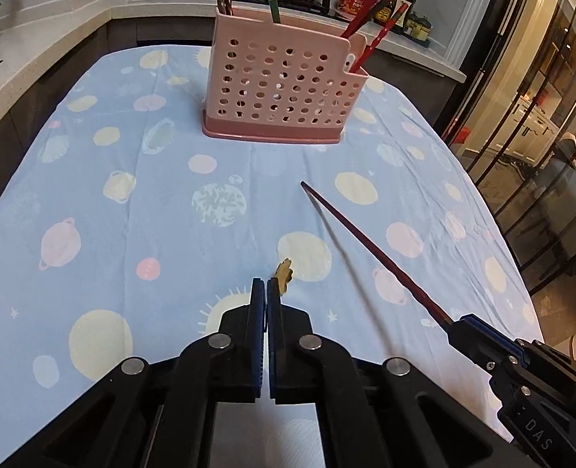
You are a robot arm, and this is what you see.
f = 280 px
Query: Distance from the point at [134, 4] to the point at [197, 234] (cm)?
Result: About 75.7 centimeters.
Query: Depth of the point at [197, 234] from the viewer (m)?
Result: It's roughly 0.228 meters from the lens.
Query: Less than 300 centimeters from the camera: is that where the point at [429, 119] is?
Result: yes
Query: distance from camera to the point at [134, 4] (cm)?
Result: 49.0 centimeters.
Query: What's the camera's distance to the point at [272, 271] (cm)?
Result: Roughly 23.0 centimeters from the viewpoint.
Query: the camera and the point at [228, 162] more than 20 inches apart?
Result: no
